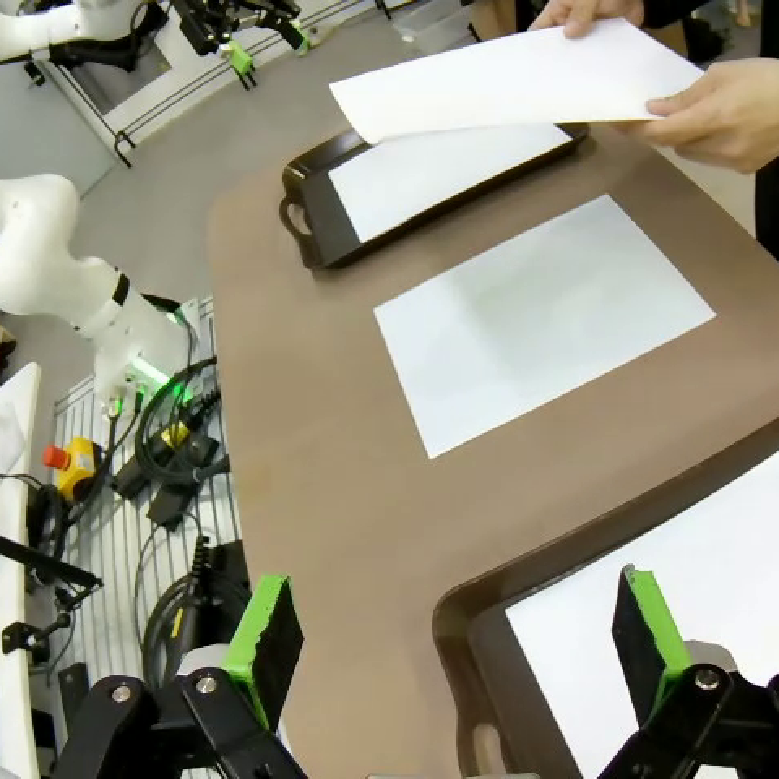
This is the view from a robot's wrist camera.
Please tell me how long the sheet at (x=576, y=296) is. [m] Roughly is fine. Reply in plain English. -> The true length of the sheet at (x=576, y=296), not its pixel size, is 0.29 metres.
